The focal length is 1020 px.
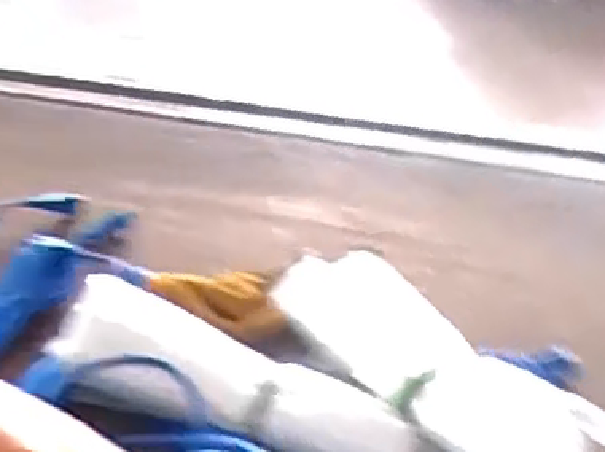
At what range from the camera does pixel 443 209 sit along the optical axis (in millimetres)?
1287

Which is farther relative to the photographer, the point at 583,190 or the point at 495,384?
the point at 583,190

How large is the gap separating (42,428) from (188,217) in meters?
0.83

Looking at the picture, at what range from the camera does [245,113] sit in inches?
53.34

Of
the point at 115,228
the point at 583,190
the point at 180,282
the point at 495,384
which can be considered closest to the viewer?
the point at 495,384

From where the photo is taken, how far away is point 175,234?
1.23m

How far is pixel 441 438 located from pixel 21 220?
0.55 meters

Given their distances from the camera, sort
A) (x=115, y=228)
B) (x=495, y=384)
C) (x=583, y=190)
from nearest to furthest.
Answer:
(x=495, y=384)
(x=115, y=228)
(x=583, y=190)

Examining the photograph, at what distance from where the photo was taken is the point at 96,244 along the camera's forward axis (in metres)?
1.11

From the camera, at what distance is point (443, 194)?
1292mm

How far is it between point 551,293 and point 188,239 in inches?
16.81

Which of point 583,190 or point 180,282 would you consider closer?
point 180,282

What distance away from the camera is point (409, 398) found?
0.84 m

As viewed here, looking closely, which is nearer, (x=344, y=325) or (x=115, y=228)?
(x=344, y=325)

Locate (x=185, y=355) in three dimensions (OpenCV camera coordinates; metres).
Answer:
(-0.099, 0.109, 0.857)

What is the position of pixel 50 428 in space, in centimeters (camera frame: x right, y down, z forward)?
(-9.9, 8.0, 39.6)

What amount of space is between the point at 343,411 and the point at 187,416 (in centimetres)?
13.2

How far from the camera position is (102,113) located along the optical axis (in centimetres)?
137.4

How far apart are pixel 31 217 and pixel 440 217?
0.49m

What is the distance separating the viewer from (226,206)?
1210 mm

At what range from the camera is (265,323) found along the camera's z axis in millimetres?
1012

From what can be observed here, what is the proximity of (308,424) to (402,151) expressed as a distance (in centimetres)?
56.4

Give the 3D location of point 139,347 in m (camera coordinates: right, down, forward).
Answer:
(-0.137, 0.102, 0.850)
